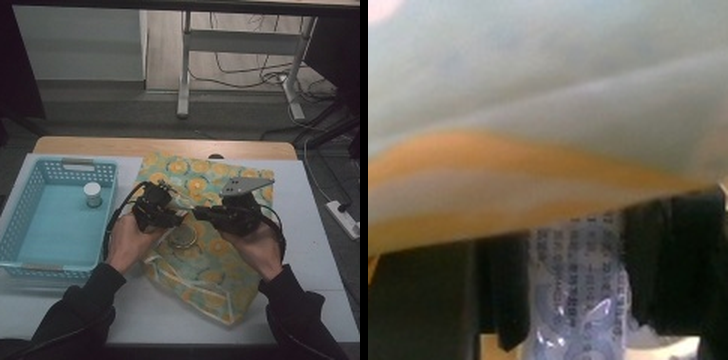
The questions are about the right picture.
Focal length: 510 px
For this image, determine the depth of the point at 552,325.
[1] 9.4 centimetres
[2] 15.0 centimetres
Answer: 1
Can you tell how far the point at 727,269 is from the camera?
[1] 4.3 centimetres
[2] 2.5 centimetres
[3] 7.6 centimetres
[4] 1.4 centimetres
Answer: 3
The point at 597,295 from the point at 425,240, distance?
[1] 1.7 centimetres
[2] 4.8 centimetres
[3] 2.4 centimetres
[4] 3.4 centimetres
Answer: 4
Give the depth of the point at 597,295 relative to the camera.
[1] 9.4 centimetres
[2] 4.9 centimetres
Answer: 1
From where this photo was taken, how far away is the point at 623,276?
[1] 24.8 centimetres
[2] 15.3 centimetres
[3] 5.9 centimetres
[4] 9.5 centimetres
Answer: 4
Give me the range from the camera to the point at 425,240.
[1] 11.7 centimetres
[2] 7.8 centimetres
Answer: 2
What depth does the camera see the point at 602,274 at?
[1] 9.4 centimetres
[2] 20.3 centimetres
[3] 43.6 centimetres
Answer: 1
